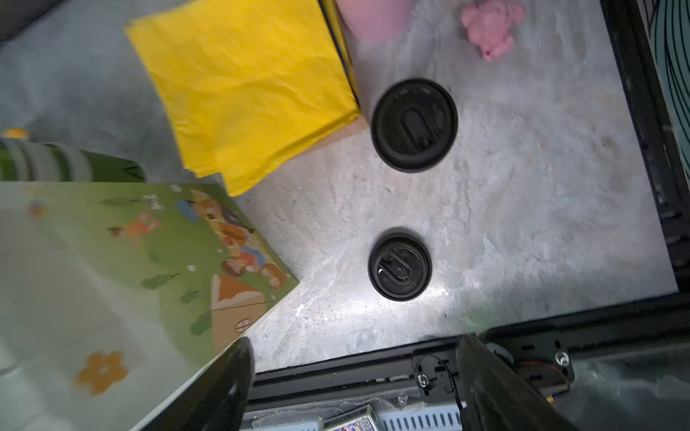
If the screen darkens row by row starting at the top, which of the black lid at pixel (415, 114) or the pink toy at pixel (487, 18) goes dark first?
the pink toy
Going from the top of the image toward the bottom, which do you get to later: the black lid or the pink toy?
the black lid
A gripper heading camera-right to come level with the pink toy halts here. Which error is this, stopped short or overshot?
stopped short
